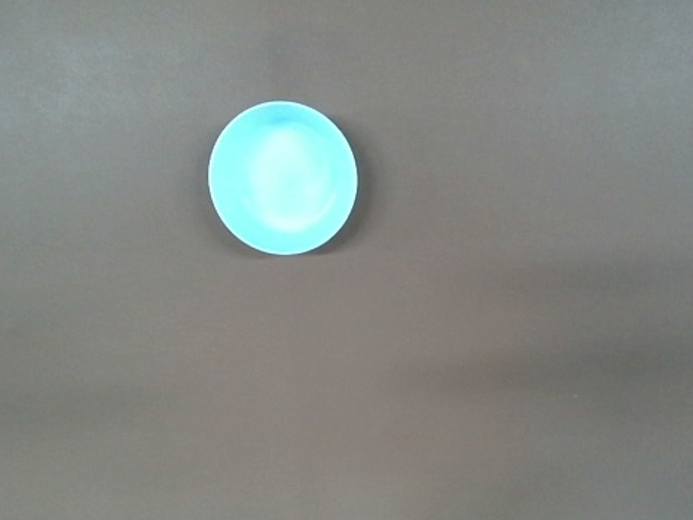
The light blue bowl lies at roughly 49.3cm from the camera.
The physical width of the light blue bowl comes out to 12.2cm.
